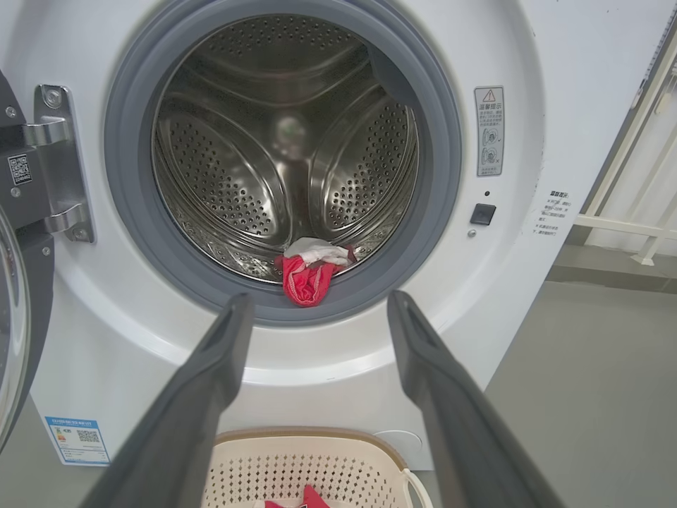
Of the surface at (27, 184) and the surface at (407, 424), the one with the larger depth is the surface at (407, 424).
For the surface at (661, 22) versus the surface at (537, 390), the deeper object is the surface at (537, 390).
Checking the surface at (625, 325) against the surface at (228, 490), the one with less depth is the surface at (228, 490).
